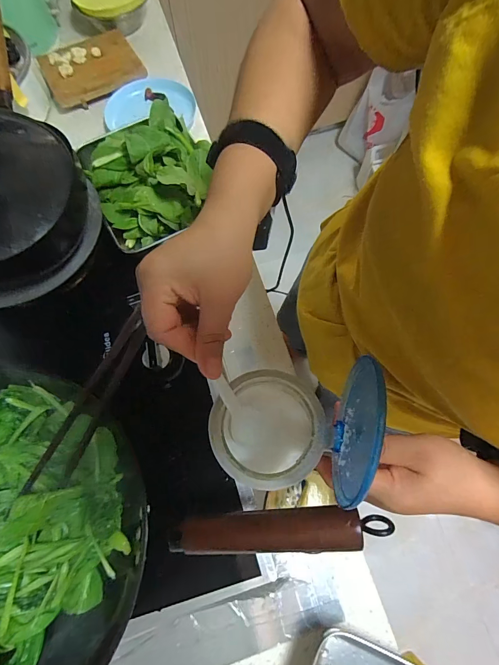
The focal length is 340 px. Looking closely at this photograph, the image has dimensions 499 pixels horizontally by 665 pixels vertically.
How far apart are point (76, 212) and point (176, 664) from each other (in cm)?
59.0

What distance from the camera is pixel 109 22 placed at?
730 millimetres

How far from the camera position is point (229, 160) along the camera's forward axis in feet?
0.813

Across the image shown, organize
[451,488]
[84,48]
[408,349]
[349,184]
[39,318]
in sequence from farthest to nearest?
[349,184]
[84,48]
[39,318]
[408,349]
[451,488]

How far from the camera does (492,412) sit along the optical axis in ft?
0.745

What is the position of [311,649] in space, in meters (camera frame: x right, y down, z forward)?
(0.071, 0.366, 0.391)

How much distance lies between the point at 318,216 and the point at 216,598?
5.280 feet

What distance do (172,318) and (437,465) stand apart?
0.701 ft

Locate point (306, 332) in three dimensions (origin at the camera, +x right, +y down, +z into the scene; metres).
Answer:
(0.073, 0.000, 0.435)

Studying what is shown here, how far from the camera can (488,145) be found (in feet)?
0.567

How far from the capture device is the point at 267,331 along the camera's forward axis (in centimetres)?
53.0

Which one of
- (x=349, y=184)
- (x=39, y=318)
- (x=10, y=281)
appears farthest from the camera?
(x=349, y=184)

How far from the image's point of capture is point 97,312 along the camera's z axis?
1.971 ft

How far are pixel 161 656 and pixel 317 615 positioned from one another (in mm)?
187

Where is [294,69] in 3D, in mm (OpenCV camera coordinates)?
(35, -205, 264)

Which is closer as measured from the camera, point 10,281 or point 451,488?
point 451,488

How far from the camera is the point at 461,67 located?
0.171 m

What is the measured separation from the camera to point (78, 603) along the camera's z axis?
0.334 m

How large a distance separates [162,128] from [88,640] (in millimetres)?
657

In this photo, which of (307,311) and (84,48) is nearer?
(307,311)

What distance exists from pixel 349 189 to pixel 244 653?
1.754m

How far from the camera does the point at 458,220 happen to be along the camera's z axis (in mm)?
190

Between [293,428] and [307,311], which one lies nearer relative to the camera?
[293,428]
